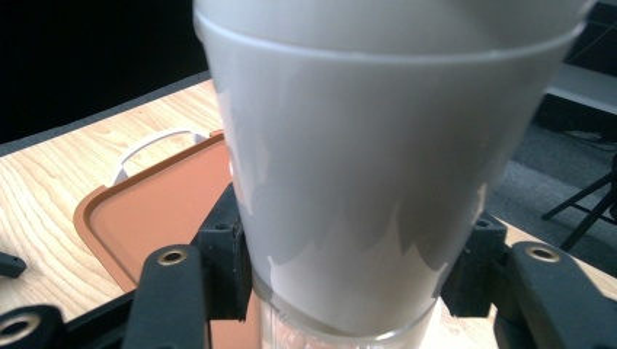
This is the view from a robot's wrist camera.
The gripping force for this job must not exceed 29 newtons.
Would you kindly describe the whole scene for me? A pale grey-white, cup-like object fills the middle of the view, between two dark gripper fingers. Behind it, an orange-brown tray with a white handle rests on a light wood-patterned surface. Grey carpet and dark legs of some furniture can be seen in the background on the right.
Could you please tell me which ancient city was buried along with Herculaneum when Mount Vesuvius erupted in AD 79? Pompeii
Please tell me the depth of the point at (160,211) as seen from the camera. 0.264 m
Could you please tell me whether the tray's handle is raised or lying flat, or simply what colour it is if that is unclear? It is unclear, but it's white.
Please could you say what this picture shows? It shows a close-up of a pale, cup-shaped object between dark gripper fingers, above a wood-patterned table with an orange-brown tray.
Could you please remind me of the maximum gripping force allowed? 29 newtons
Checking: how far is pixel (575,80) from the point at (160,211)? 1.965 m
